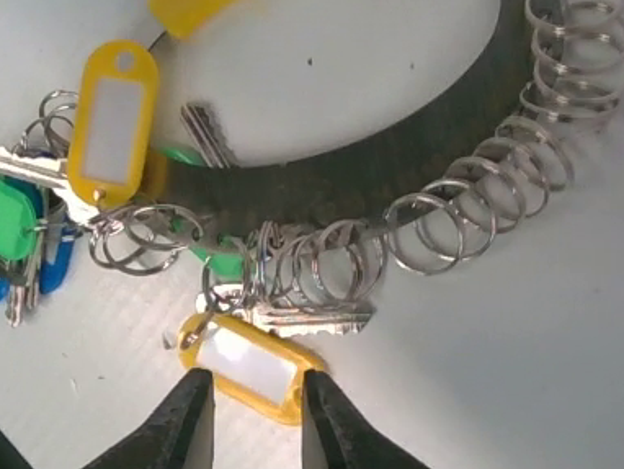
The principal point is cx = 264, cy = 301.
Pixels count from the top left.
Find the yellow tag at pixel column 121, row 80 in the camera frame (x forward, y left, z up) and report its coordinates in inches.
(8.0, 1.6, 2.5)
